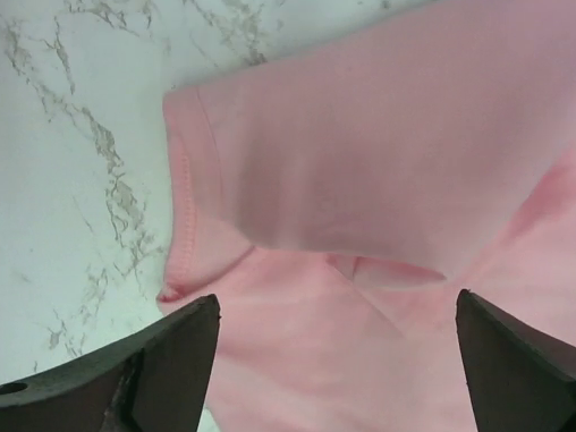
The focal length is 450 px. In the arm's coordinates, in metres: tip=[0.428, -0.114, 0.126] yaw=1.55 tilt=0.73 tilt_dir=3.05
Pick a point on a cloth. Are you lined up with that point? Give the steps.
Cloth: pixel (494, 143)
Going straight down, the gripper lands at: (326, 254)
Error right in the picture: about 0.095 m
Error up in the picture: about 0.062 m
Picture right, in the arm's axes = (cos(yaw), sin(yaw)) = (cos(1.55), sin(1.55)) = (0.021, 1.000)
Picture up, in the arm's axes = (-sin(yaw), cos(yaw)) = (-1.000, 0.021)
Move = error right * picture right + error up * picture up = 0.095 * (0.021, 1.000) + 0.062 * (-1.000, 0.021) = (-0.060, 0.096) m
New position = tip + move = (0.428, -0.114) + (-0.060, 0.096) = (0.368, -0.018) m
Distance to move = sqrt((-0.060)^2 + 0.096^2) = 0.113 m
Lined up (within 0.02 m)? 0.113 >= 0.02, so no
